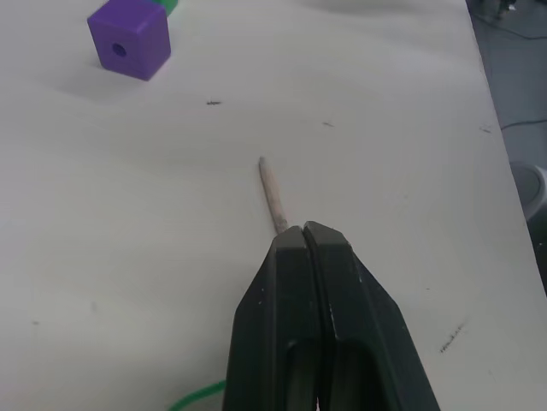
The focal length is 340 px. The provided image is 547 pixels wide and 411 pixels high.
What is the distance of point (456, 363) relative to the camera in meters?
0.12

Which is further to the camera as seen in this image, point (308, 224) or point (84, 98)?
point (84, 98)

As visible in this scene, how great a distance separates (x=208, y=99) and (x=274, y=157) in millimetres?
52

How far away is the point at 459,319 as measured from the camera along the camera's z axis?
0.410 ft

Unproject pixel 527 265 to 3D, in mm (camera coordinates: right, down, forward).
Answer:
(110, 26, 143)

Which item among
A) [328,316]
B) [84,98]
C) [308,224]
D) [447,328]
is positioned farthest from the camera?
[84,98]

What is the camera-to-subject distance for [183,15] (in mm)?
222

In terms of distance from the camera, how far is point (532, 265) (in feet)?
0.47

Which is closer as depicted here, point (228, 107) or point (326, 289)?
point (326, 289)

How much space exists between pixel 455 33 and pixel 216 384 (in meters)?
0.30

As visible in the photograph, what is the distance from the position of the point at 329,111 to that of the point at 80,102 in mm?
128

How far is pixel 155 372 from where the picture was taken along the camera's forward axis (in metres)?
0.10

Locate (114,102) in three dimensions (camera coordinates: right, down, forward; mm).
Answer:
(-80, -51, 168)

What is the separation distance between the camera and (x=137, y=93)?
17.4cm

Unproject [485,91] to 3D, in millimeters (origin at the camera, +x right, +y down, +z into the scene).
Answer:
(142, -76, 222)

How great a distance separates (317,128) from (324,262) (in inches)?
4.59

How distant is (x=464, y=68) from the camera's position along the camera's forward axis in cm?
23.5

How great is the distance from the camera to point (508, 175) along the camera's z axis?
176 mm

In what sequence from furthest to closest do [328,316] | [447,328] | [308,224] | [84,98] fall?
1. [84,98]
2. [447,328]
3. [308,224]
4. [328,316]

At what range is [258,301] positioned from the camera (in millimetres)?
67

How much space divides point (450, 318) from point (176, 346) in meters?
0.10
